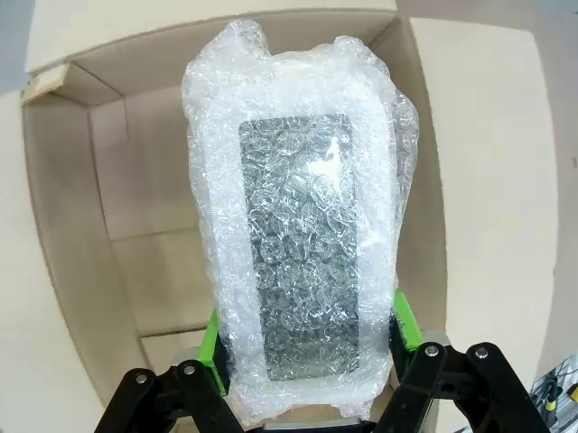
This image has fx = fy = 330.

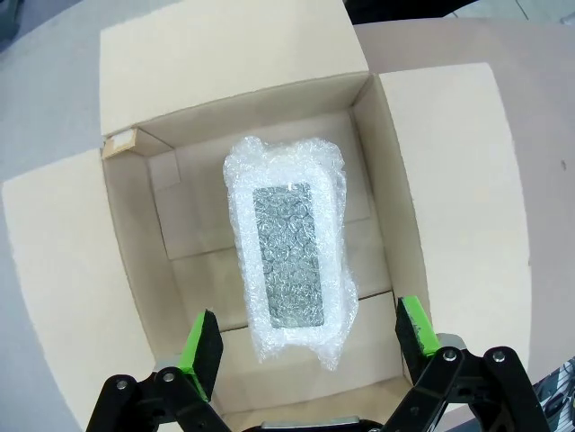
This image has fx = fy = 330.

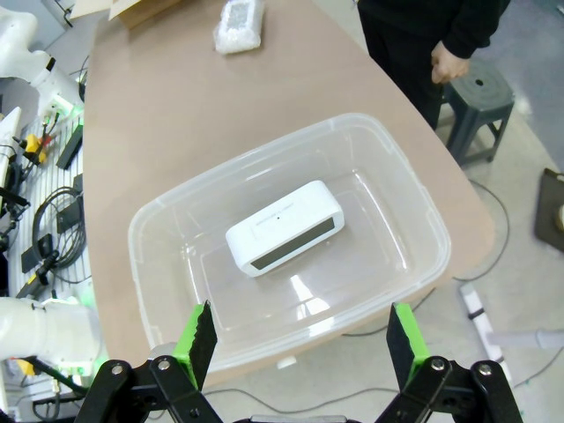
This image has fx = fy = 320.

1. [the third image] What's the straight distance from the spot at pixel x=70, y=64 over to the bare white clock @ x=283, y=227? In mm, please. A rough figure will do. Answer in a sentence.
My estimate is 3376mm.
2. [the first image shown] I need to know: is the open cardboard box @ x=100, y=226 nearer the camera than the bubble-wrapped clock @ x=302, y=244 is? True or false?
false
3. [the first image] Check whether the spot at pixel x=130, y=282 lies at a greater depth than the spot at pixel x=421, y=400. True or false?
true
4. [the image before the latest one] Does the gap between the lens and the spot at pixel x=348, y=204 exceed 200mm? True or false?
true
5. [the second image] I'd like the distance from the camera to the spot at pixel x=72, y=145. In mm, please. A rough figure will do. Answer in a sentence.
That's 1192mm.
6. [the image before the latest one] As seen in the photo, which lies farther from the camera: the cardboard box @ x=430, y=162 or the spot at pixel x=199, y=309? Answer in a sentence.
The spot at pixel x=199, y=309 lies farther out.
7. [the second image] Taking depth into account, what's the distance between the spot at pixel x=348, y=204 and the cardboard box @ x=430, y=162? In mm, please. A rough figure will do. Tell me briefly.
121mm or so.
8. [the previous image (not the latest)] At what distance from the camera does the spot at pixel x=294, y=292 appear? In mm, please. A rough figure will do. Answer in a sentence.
It's roughly 217mm from the lens.
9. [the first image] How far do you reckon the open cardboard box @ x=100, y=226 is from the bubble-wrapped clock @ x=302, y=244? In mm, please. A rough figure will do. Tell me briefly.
approx 216mm
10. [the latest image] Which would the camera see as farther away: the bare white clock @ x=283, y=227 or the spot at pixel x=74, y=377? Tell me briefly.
Looks like the spot at pixel x=74, y=377.
